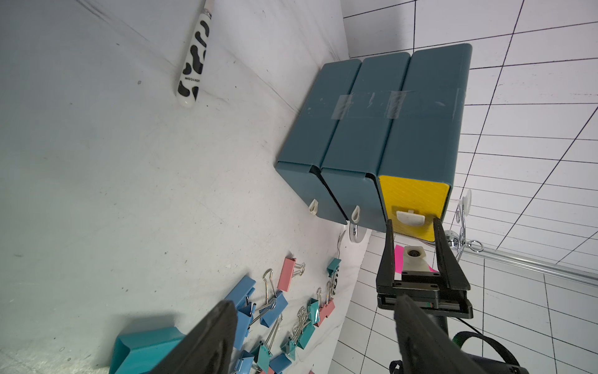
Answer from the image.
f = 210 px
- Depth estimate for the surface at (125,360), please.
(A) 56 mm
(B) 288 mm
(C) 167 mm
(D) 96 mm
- C
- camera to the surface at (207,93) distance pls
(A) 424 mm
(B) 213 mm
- B
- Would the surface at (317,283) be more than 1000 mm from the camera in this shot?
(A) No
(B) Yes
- A
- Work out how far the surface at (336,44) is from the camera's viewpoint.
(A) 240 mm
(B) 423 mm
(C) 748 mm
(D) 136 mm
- B
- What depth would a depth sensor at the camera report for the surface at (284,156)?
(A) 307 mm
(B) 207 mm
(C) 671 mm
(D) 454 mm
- A
